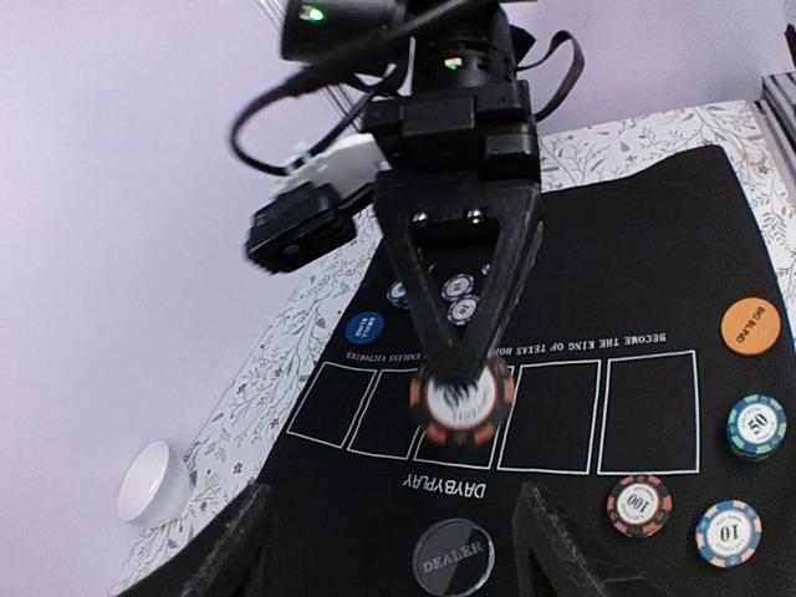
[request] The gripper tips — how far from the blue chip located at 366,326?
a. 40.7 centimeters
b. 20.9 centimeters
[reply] a.
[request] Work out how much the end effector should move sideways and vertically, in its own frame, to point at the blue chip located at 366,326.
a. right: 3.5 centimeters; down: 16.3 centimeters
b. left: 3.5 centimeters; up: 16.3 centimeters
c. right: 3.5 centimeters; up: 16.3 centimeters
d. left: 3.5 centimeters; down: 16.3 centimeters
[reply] d.
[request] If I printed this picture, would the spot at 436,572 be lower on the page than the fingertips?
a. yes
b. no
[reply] a.
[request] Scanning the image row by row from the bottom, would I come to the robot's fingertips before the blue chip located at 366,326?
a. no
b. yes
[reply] b.
